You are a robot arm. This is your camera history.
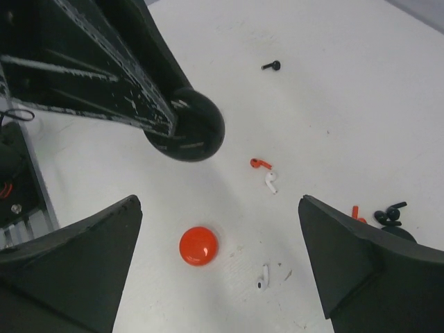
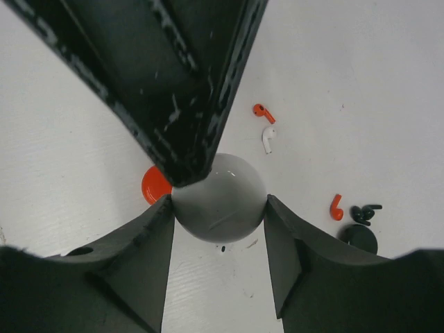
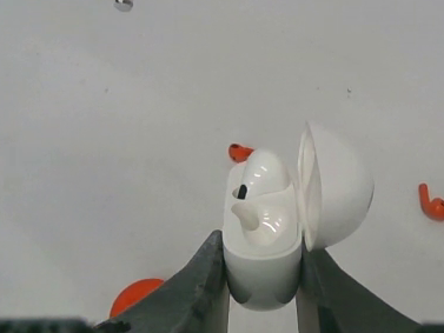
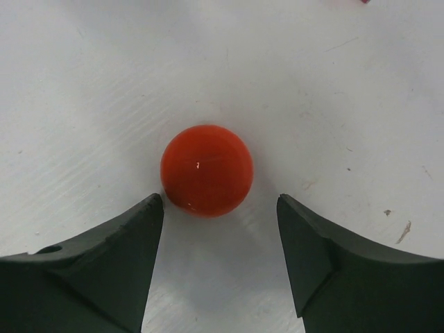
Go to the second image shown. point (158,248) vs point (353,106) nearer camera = point (158,248)
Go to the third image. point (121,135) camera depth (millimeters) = 424
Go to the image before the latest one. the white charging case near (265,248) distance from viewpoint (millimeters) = 111
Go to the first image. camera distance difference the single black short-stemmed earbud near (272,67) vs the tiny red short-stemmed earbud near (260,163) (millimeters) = 82
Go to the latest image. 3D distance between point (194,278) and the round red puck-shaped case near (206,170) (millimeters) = 64
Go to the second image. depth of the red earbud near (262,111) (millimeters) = 323
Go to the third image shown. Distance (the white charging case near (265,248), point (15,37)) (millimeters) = 551
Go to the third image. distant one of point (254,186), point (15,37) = point (15,37)
